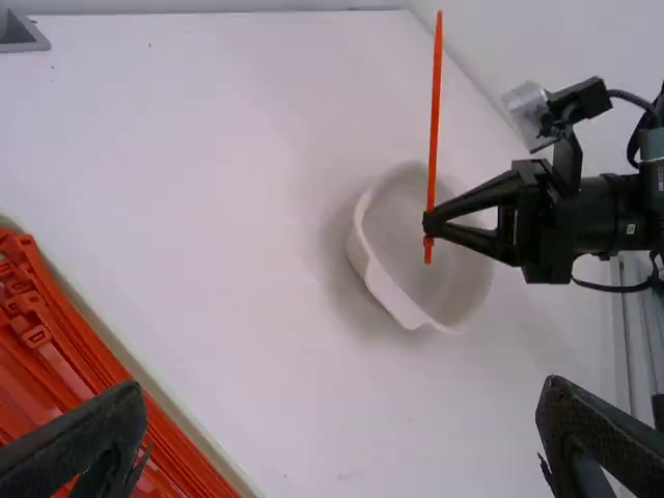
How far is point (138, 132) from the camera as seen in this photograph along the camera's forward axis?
0.952 feet

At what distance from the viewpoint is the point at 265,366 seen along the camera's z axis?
25.9 centimetres

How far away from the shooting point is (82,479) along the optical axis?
8.0cm

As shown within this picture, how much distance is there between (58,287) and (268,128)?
235mm

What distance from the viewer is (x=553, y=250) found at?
28.2 centimetres

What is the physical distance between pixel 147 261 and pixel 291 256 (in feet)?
0.35

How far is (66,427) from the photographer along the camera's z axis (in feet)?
0.23

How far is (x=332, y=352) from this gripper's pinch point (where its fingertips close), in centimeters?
20.6

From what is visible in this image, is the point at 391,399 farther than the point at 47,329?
Yes

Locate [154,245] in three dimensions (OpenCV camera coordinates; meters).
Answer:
(-0.118, -0.005, 0.255)

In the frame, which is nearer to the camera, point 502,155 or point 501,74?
point 502,155

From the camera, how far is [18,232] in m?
0.20

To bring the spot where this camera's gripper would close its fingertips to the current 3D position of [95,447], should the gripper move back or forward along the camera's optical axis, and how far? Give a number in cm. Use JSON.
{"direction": "back", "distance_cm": 1.9}

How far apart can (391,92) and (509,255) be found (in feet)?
1.19

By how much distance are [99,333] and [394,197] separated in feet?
1.01

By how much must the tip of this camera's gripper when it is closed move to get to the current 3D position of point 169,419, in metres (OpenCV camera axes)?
(-0.088, 0.051, 0.112)

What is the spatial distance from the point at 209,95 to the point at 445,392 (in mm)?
329

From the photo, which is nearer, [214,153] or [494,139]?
[214,153]

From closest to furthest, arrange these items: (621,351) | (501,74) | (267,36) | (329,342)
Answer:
(329,342) < (267,36) < (621,351) < (501,74)

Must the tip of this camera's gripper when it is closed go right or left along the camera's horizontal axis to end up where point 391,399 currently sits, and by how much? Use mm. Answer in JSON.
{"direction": "right", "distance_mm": 38}

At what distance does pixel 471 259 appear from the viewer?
0.43 meters

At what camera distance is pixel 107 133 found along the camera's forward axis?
10.83 inches

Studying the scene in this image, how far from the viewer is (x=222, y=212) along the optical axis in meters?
0.30

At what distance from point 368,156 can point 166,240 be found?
0.870ft

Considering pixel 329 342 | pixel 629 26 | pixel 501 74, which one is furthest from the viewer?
pixel 501 74

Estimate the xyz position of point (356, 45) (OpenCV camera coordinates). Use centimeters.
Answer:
(2.3, -30.7, 59.5)

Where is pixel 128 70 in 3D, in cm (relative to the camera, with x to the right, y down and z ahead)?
(-16.6, -14.3, 31.3)
